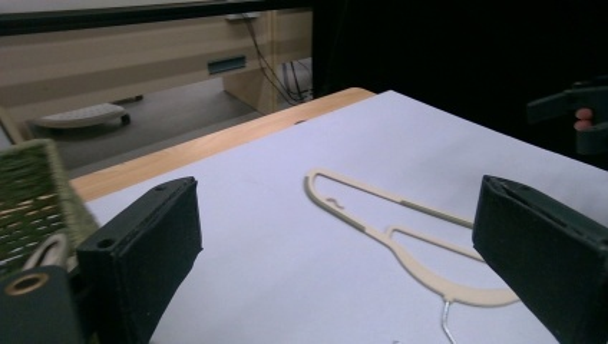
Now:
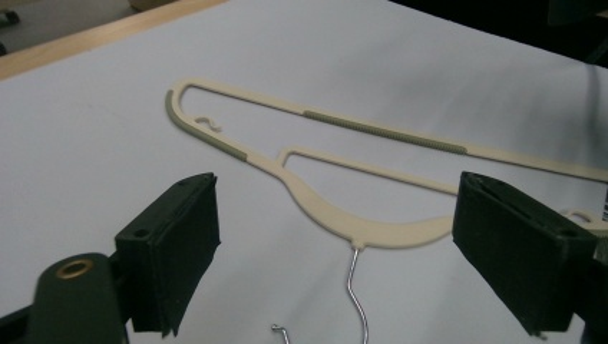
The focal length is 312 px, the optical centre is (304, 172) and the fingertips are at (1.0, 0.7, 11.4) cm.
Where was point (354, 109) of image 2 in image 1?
[437, 202]
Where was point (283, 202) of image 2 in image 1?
[392, 263]
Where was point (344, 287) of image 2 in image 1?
[441, 326]
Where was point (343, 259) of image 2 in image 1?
[438, 309]
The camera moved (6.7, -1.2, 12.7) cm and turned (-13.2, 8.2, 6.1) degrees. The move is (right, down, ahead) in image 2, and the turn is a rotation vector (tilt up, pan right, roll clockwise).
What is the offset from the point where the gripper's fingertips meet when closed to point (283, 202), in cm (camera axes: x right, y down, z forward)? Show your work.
Same point in image 1: (392, 263)
Lens distortion: small
Corrected for the turn = (392, 263) rotated by (13.2, -8.2, -6.1) degrees = (348, 180)
Shift in x = 348 − 283 = 65 px
Pixels from centre = 348 − 304 = 44 px
Depth = (focal length × move right − pixels from centre × move ahead) ÷ shift = (312 × 6.7 − 44 × 12.7) ÷ 65 = (2090.4 − 558.8) ÷ 65 = 1531.6 ÷ 65 = 23.6 cm
Right of the camera = (x − centre x) × depth ÷ focal length = (283 − 304) × 23.6 ÷ 312 = -1.6 cm
Down from the camera = (y − centre y) × depth ÷ focal length = (202 − 172) × 23.6 ÷ 312 = 2.3 cm
From the fingertips = (right, down, depth) − fingertips = (-1.6, 2.3, 23.6) − (1.0, 0.7, 11.4) = (-2.6, 1.6, 12.2) cm
If I closed now, would that point be between the fingertips? no
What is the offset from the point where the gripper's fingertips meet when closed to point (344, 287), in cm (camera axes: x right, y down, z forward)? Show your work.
Same point in image 1: (441, 326)
Lens distortion: small
Corrected for the turn = (441, 326) rotated by (13.2, -8.2, -6.1) degrees = (393, 228)
Shift in y = 228 − 287 = -59 px
Pixels from centre = 228 − 172 = 56 px
Depth = (focal length × move down − pixels from centre × move ahead) ÷ shift = (312 × (-1.2) − 56 × 12.7) ÷ (-59) = (-374.4 − 711.2) ÷ (-59) = -1085.6 ÷ (-59) = 18.4 cm
Right of the camera = (x − centre x) × depth ÷ focal length = (344 − 304) × 18.4 ÷ 312 = 2.4 cm
Down from the camera = (y − centre y) × depth ÷ focal length = (287 − 172) × 18.4 ÷ 312 = 6.8 cm
From the fingertips = (right, down, depth) − fingertips = (2.4, 6.8, 18.4) − (1.0, 0.7, 11.4) = (1.4, 6.1, 7.0) cm
If I closed now, would that point be between the fingertips? no
